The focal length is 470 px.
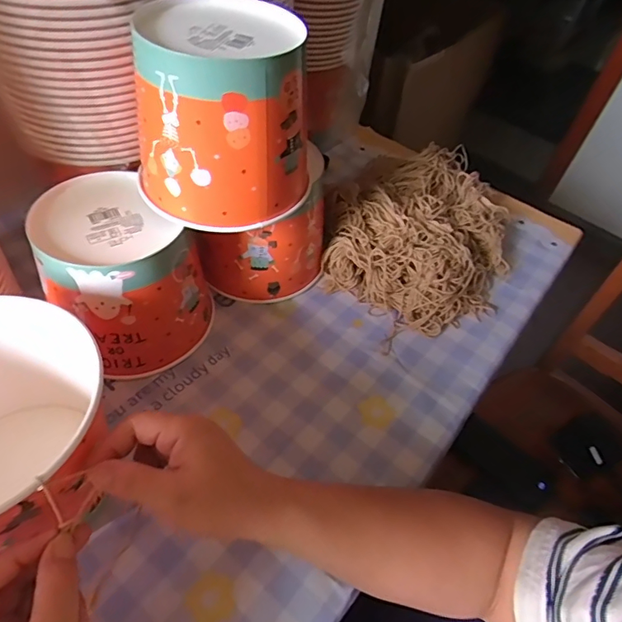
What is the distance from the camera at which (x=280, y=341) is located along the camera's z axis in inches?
20.16

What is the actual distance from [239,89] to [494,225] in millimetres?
415

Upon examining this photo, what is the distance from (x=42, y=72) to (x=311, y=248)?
0.29 meters

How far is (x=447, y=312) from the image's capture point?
1.780 feet

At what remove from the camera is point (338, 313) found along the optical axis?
55.0cm

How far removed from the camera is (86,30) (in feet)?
1.25

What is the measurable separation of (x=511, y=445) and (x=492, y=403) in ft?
0.69

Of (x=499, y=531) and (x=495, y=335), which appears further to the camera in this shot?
(x=495, y=335)

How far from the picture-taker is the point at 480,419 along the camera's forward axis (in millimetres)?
789

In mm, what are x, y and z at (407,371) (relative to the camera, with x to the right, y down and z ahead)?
(103, 65, 504)

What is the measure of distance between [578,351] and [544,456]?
0.24 meters

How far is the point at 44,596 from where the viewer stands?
0.827 feet

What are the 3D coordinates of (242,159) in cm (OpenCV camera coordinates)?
(-5.4, -11.9, 37.1)

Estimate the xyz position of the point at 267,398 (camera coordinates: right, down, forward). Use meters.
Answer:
(-0.043, 0.086, 0.465)

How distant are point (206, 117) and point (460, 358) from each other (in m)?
0.36

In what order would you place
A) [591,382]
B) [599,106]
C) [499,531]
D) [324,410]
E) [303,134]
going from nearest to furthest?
[499,531] < [303,134] < [324,410] < [591,382] < [599,106]

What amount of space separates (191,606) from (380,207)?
44.6 cm

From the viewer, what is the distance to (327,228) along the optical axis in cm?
57.9

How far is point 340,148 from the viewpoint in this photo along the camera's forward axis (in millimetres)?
772

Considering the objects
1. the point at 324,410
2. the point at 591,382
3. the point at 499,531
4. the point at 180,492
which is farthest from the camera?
the point at 591,382

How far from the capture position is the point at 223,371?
0.48 metres

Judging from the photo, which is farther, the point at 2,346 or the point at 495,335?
the point at 495,335
